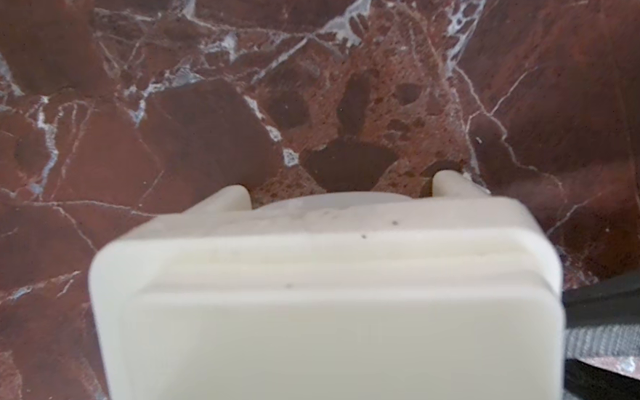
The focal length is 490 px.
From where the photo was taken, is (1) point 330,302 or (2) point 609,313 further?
(2) point 609,313

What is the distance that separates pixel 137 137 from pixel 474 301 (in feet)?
0.47

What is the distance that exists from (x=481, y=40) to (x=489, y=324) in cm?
11.2

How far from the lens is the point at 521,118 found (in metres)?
0.16

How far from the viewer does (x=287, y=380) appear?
8.0cm

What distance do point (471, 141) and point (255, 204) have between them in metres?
0.08

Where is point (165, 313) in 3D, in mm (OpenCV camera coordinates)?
(-25, 17, 83)

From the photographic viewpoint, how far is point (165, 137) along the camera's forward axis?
0.18 meters

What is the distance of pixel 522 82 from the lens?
0.16 m

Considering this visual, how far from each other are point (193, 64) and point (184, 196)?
4.4 cm

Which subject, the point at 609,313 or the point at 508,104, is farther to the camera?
the point at 508,104

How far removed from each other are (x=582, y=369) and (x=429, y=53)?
0.10m

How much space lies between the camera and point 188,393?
0.08m

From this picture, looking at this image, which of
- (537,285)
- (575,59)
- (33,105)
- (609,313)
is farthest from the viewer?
(33,105)

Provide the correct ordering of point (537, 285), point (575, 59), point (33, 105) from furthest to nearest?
point (33, 105)
point (575, 59)
point (537, 285)

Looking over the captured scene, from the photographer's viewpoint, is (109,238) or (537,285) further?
(109,238)

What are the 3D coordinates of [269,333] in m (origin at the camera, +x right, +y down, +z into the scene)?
(-0.008, 0.020, 0.080)

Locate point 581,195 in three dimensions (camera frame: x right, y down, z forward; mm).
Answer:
(91, -1, 163)

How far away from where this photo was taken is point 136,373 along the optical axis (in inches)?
3.33

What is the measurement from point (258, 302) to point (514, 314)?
0.131 ft

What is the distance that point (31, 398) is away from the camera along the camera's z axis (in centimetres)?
20.6

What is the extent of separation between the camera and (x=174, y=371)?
8.3cm

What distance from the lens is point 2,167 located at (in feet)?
0.61
